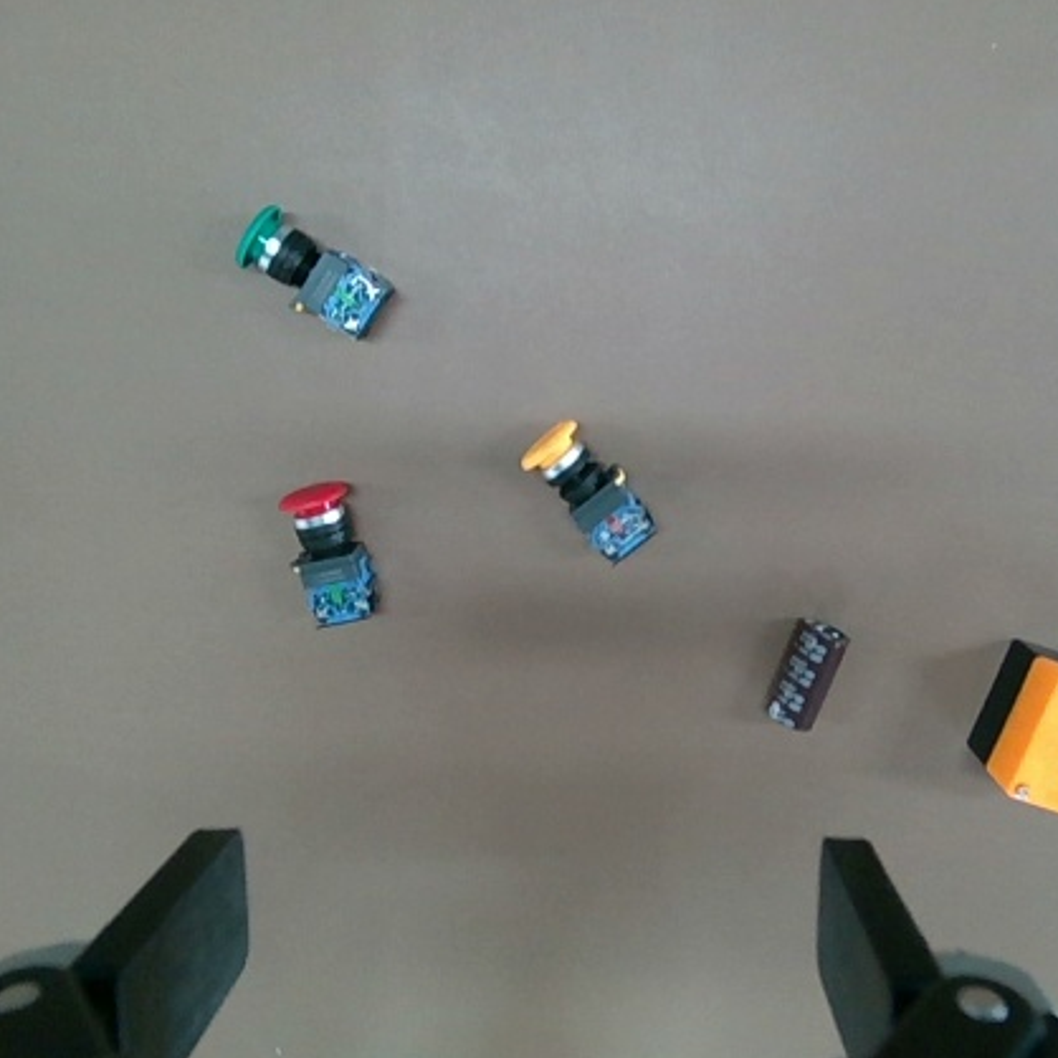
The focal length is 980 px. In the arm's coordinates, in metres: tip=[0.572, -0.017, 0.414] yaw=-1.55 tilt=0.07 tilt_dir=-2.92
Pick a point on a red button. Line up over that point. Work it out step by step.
Red button: at (315, 499)
Going straight down, the gripper lands at: (570, 484)
Offset right in the image ≈ -0.142 m
Offset up in the image ≈ -0.006 m
Image right, in the arm's axes = (cos(yaw), sin(yaw)) = (cos(-1.55), sin(-1.55)) = (0.021, -1.000)
Image up, in the arm's axes = (-sin(yaw), cos(yaw)) = (1.000, 0.021)
Move = offset right × image right + offset up × image up = -0.142 × (0.021, -1.000) + (-0.006) × (1.000, 0.021) = (-0.009, 0.142) m
New position = tip + move = (0.572, -0.017) + (-0.009, 0.142) = (0.563, 0.125) m
Distance to move = √((-0.009)² + 0.142²) = 0.142 m
Lined up before moving (within 0.02 m)? 0.142 ≥ 0.02, so no
